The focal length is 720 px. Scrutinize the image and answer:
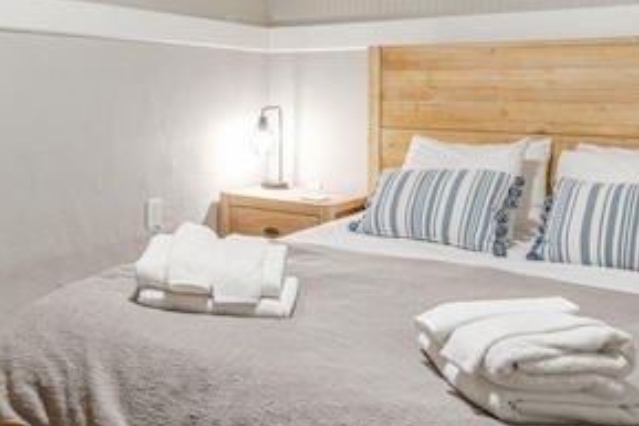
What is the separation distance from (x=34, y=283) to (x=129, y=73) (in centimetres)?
93

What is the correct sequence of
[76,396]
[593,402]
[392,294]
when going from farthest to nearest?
[392,294] → [76,396] → [593,402]

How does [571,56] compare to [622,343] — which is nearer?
[622,343]

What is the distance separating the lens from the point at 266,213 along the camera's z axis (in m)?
3.37

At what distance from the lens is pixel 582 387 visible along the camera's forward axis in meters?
1.29

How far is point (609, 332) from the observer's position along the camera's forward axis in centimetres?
134

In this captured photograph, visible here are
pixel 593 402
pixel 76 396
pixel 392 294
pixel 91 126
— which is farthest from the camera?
pixel 91 126

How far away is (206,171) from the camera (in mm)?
3422

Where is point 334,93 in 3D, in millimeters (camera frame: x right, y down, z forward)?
(70, -600, 3603)

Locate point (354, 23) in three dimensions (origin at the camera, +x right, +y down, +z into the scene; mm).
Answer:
(168, -932, 3498)

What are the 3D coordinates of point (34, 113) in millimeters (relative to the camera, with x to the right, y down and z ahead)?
(-1052, -362, 2536)

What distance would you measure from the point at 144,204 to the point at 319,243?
93cm

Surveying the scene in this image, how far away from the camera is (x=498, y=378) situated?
1.30 m

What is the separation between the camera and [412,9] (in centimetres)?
336

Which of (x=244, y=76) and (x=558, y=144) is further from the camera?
(x=244, y=76)

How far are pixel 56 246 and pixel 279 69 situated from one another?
160 cm

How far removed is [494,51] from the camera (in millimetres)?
3098

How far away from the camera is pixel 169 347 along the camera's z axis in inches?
60.0

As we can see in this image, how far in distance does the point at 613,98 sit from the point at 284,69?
5.21 ft

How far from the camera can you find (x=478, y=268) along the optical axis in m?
2.22

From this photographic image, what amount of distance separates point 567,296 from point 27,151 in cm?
182

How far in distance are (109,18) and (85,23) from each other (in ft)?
0.43

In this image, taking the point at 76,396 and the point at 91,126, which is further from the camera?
the point at 91,126
